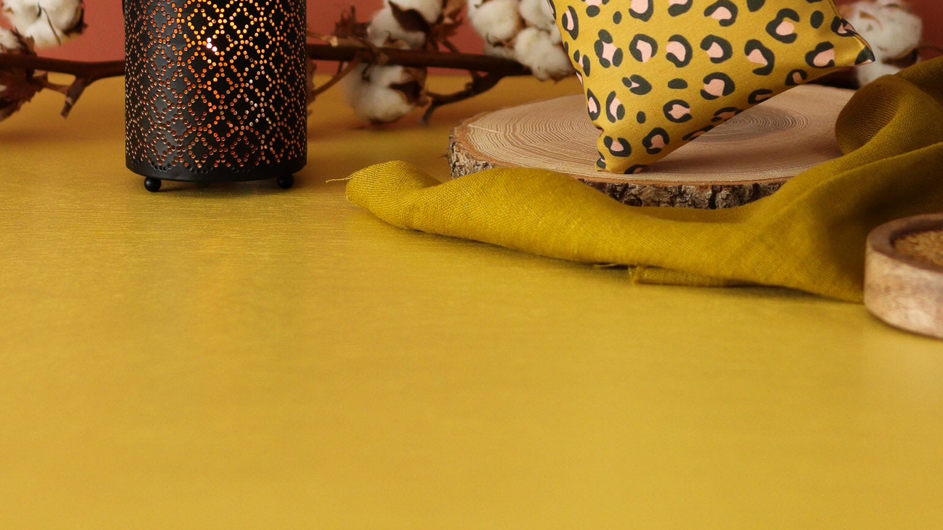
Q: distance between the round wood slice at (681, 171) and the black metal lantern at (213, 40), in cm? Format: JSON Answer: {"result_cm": 23.9}
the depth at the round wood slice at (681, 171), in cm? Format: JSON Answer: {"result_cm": 112.2}
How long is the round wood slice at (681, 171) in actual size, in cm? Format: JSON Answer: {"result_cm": 19.4}
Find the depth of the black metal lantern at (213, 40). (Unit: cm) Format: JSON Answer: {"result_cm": 114.6}
